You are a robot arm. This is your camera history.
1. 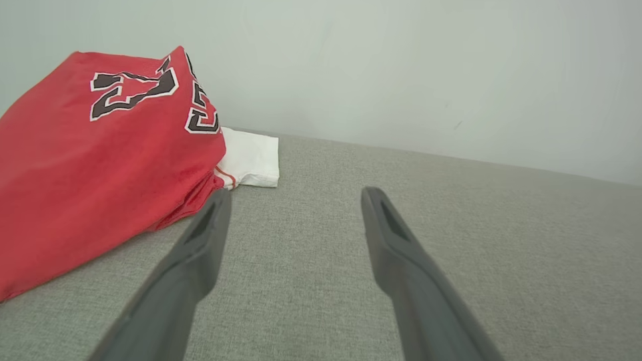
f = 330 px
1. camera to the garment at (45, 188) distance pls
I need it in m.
0.218 m
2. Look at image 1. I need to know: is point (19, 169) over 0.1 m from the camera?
yes
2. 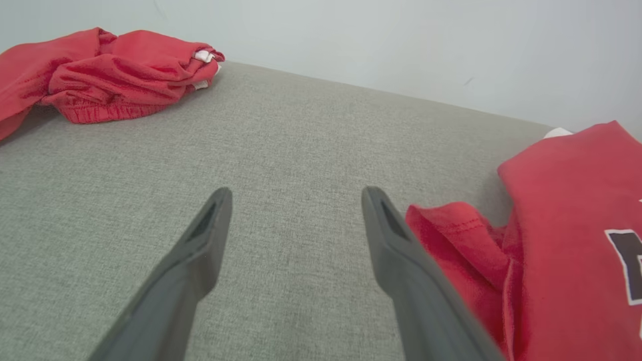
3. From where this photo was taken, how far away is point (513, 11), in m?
0.569 m
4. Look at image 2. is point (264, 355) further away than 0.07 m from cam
yes
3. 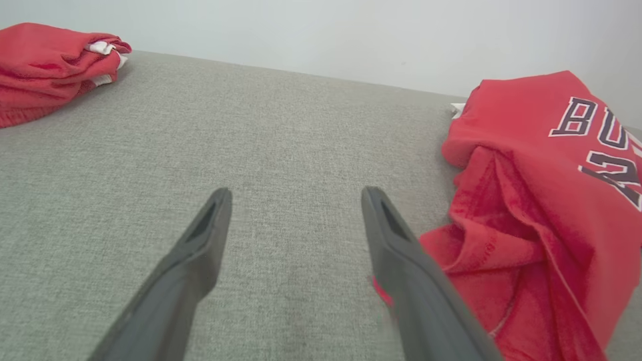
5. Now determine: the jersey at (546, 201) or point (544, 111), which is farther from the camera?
point (544, 111)
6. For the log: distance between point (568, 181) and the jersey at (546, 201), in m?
0.019 m
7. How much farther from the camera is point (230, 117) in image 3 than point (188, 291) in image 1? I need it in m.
0.215 m
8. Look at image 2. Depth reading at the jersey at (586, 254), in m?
0.195 m
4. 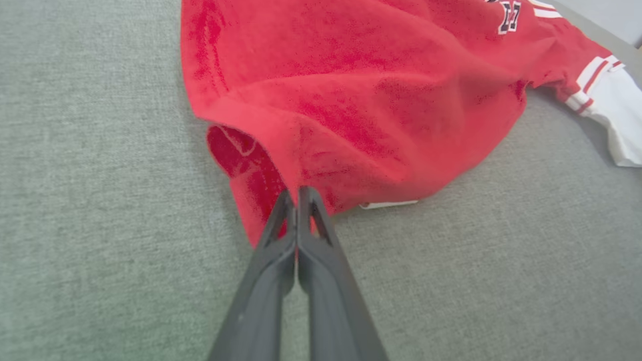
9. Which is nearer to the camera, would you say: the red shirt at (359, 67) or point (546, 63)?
the red shirt at (359, 67)
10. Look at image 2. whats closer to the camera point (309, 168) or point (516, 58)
point (309, 168)
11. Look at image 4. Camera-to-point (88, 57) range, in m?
0.158 m
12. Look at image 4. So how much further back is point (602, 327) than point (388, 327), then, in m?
0.032 m
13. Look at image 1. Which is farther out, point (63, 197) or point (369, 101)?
point (369, 101)
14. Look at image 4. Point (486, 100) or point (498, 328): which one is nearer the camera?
point (498, 328)
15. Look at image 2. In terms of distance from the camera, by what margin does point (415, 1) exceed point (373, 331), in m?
0.389 m
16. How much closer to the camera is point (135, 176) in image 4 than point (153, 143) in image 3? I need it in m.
0.112 m
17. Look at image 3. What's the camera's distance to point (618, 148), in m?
0.289 m
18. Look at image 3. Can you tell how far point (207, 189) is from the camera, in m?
0.212 m
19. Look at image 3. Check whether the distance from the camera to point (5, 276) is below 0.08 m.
no
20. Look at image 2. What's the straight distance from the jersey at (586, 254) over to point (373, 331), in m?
0.134 m
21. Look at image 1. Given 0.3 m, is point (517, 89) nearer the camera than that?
no
